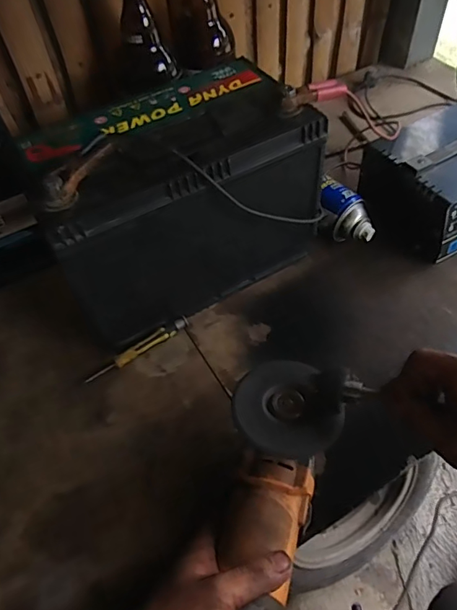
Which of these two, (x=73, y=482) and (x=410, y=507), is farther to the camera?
(x=410, y=507)

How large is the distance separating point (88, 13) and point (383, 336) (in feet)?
1.922

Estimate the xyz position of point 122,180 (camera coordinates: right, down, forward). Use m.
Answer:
(-0.100, -0.117, 0.432)

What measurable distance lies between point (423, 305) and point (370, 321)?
6.8 cm

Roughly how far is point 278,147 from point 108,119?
186 millimetres

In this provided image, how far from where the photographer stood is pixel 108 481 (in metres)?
0.465

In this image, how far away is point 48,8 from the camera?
0.612 metres

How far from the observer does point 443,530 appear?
1.226 meters

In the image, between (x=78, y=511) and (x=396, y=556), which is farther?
(x=396, y=556)

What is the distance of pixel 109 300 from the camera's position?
1.621ft

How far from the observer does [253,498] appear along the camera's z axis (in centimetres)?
37.8

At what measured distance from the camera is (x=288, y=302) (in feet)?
1.911

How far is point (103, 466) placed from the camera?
47.6cm

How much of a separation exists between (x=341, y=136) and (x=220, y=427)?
53.8cm

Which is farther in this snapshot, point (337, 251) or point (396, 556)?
point (396, 556)

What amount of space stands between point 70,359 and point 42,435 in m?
0.093

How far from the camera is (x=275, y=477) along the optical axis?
0.386 metres

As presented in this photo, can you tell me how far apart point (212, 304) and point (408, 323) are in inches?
9.35

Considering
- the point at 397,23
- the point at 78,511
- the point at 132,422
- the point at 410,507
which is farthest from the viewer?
the point at 410,507

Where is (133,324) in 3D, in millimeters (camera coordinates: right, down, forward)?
(-111, 23, 538)

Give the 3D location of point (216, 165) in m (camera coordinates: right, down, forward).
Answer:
(-0.012, -0.132, 0.438)

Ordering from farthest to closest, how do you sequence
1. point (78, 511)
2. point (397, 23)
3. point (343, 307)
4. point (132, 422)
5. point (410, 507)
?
point (410, 507)
point (397, 23)
point (343, 307)
point (132, 422)
point (78, 511)

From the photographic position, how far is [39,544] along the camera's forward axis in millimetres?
436
